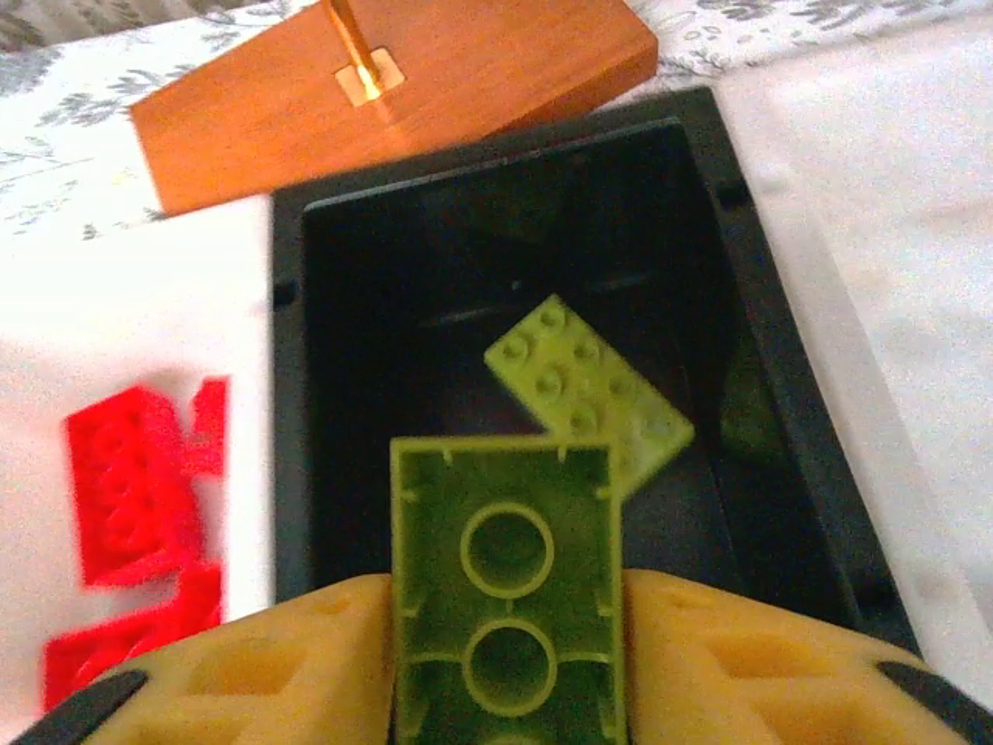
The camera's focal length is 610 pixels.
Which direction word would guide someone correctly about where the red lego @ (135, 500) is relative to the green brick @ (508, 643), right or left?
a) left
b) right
a)

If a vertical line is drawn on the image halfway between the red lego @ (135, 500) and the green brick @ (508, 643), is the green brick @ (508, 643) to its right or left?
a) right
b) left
a)

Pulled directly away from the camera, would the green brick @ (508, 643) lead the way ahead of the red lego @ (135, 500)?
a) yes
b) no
b)

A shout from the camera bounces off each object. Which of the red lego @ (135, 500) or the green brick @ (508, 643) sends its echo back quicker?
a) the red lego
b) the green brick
b)

